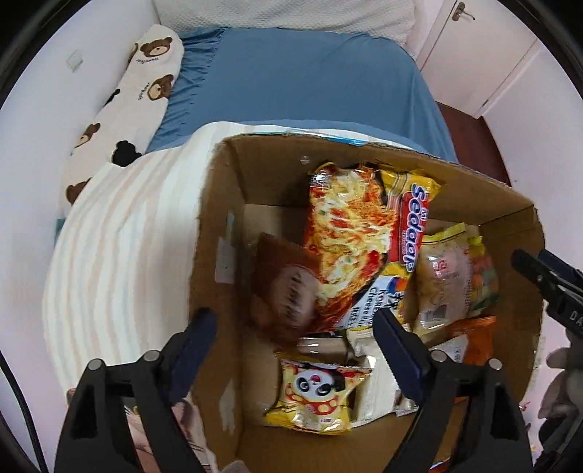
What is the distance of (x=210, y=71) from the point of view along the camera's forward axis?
0.586m

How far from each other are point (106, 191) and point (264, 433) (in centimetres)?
32.8

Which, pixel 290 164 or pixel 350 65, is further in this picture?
pixel 350 65

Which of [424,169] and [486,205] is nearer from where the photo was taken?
[424,169]

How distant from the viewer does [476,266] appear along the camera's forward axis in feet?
0.630

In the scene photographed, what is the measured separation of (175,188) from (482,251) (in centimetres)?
35.0

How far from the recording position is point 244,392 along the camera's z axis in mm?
174

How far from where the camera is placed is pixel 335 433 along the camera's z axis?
14.8 centimetres

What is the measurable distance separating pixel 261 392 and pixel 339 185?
0.181 meters

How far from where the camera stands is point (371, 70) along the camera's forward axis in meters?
0.652

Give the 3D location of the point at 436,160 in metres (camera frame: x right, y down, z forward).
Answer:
(0.088, -0.057, 0.114)

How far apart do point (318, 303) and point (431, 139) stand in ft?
2.659

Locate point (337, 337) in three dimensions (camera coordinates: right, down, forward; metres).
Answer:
(0.037, 0.075, 0.185)

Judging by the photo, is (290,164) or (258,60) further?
(258,60)

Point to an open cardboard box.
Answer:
(226, 203)

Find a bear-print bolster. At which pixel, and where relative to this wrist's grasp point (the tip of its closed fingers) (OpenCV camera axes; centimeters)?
[142,91], offset (-52.7, -58.4, 36.1)

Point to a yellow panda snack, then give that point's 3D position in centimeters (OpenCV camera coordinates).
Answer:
[317, 389], at (1.6, 10.6, 14.8)

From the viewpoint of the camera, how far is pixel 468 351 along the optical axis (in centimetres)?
17.8

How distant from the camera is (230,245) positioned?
15.0 cm

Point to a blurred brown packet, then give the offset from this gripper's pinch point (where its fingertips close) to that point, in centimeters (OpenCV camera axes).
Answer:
(287, 295), offset (-0.5, -0.6, 1.4)

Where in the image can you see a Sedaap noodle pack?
[349, 233]

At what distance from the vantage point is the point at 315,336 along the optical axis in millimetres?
182
